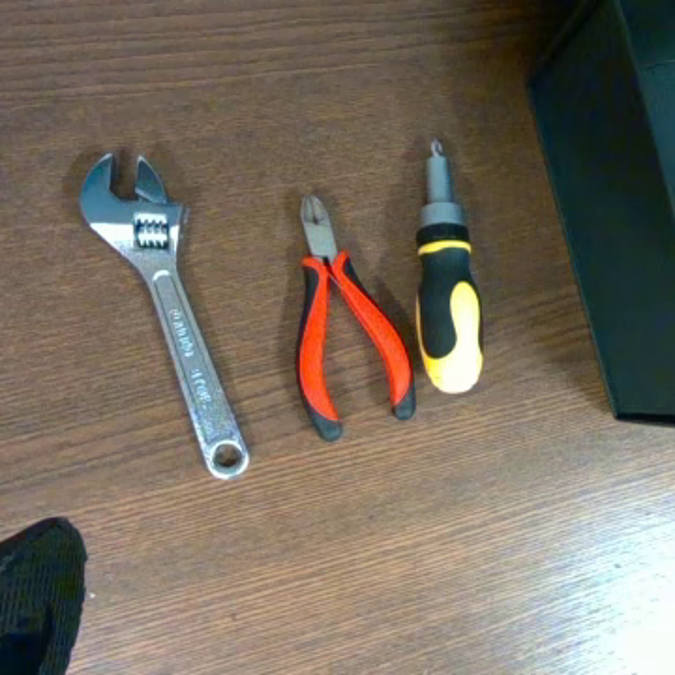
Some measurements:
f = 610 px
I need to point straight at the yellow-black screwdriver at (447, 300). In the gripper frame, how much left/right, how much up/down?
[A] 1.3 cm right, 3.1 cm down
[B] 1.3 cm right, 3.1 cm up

A

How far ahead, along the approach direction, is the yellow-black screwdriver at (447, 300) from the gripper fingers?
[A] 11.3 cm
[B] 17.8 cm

B

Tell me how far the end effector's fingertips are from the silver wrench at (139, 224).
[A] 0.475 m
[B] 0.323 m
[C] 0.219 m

C

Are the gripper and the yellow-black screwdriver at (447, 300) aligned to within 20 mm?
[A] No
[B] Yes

A

